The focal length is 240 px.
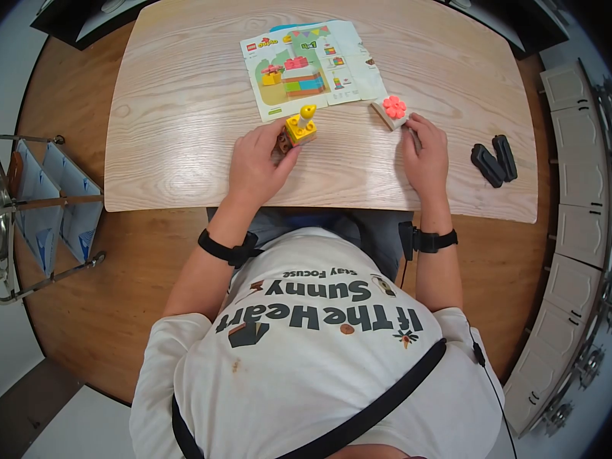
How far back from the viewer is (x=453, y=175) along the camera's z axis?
1.305ft

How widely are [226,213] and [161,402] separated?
27.1 cm

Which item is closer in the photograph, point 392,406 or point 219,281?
point 392,406

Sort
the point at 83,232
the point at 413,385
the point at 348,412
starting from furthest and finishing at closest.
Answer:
the point at 83,232, the point at 413,385, the point at 348,412

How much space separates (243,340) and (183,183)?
0.310m

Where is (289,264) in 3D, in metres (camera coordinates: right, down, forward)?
(-0.024, 0.050, 0.333)

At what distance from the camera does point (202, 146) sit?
1.234 ft

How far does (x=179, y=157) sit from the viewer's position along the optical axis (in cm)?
37.6

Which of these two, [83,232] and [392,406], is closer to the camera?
[392,406]

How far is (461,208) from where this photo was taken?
407 mm

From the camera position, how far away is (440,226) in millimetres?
354

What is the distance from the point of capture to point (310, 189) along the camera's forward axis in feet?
1.289

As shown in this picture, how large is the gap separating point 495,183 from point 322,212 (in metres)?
0.455

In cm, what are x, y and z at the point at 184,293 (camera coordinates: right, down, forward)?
(-18.8, 9.8, 32.2)

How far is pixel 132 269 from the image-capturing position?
1.131 meters

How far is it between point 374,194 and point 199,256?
309 millimetres

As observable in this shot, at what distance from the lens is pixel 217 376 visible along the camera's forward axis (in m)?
0.168

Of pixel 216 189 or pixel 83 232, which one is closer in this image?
pixel 216 189

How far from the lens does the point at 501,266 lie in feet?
3.851

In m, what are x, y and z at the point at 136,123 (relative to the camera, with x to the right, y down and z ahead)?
(-0.341, -0.225, 0.356)

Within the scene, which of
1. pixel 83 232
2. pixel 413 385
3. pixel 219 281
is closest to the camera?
pixel 413 385

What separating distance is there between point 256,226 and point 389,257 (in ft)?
1.090

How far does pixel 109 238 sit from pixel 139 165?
1121 millimetres
